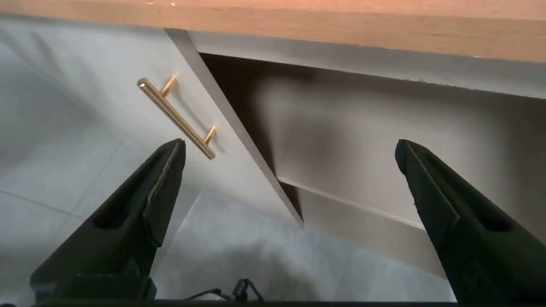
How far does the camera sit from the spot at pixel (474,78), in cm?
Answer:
14.6 cm
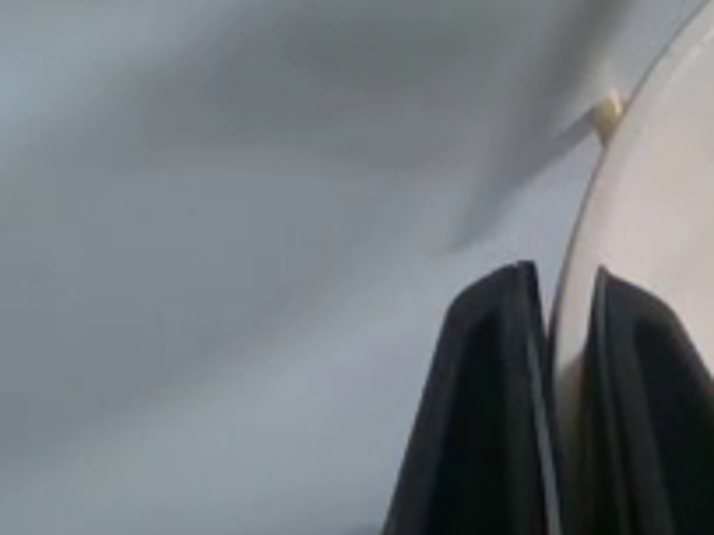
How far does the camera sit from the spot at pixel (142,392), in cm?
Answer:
39.5 cm
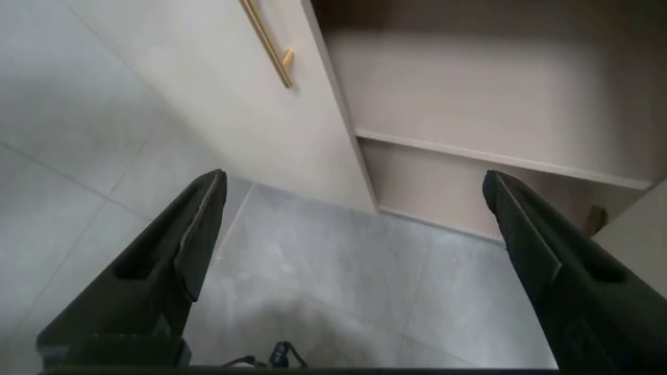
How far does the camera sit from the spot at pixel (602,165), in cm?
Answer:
42.8 cm
